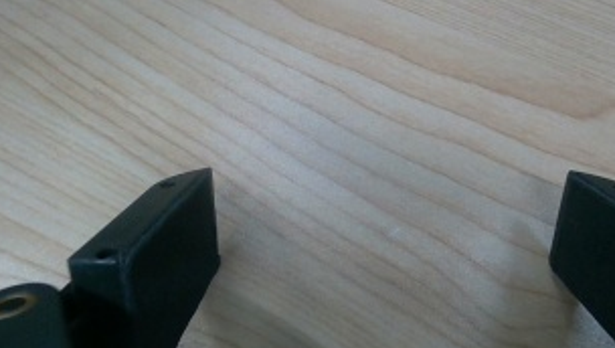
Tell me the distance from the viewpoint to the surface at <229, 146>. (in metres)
about 0.123 m
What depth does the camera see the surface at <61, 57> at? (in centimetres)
about 14.3 cm
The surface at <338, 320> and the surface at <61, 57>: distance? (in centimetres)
about 11.7 cm
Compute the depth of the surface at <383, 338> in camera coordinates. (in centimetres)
about 9.7 cm
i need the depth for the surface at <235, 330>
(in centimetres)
about 10.1 cm
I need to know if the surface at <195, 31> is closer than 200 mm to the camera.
yep
